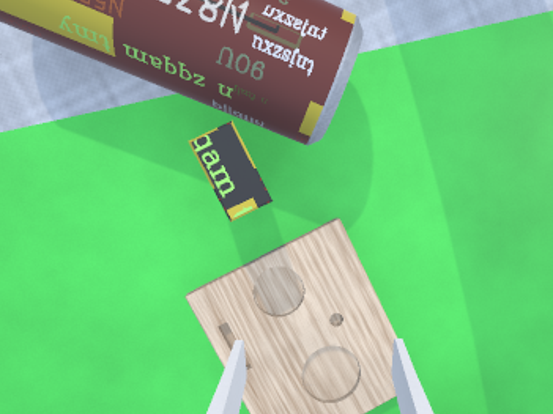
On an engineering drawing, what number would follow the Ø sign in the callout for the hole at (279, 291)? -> About 2.4 cm
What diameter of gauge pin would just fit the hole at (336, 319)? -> About 0.7 cm
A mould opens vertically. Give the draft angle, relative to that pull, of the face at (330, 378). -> About 90°
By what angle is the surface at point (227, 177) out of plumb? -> About 90°
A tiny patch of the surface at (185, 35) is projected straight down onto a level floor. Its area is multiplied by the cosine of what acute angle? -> About 27°
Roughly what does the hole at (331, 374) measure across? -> About 2.8 cm
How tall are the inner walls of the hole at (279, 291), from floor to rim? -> About 0.4 cm
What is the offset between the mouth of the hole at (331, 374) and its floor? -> About 0.4 cm
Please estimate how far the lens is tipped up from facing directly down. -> About 2°
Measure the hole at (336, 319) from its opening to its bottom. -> About 0.5 cm
